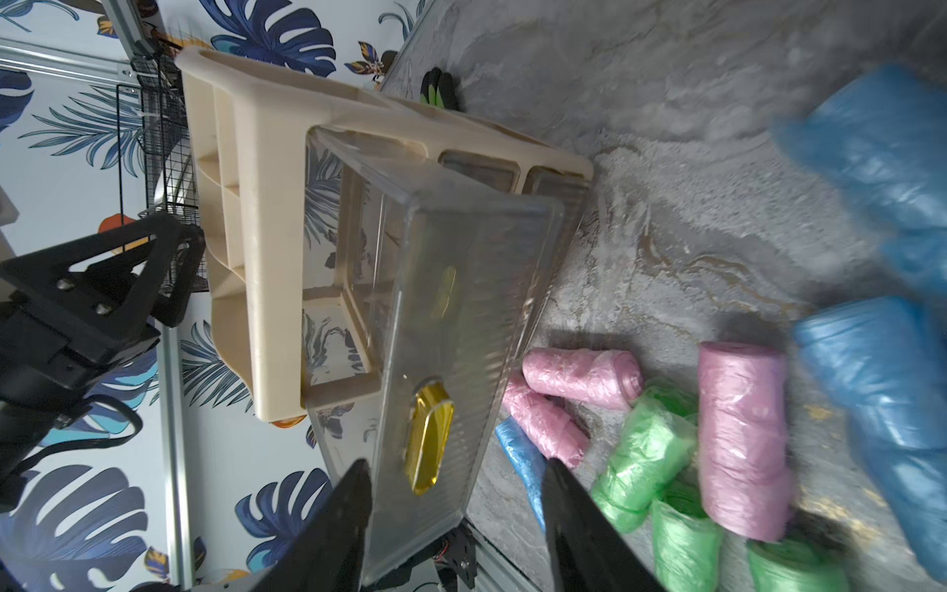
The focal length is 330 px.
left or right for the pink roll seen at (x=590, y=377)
right

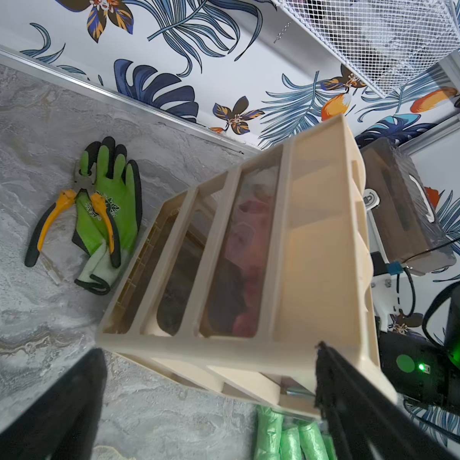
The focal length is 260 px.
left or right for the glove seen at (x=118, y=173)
left

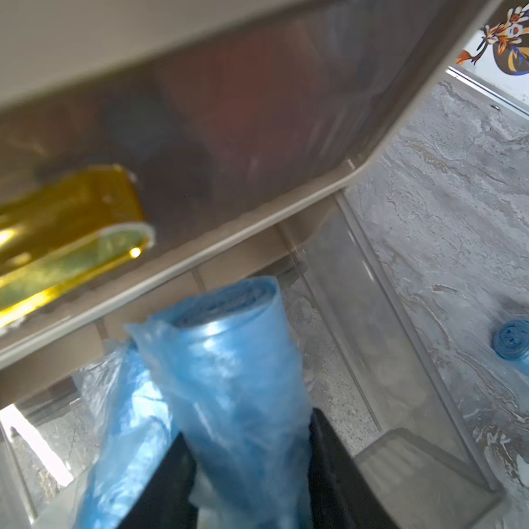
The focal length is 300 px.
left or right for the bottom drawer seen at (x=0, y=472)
left

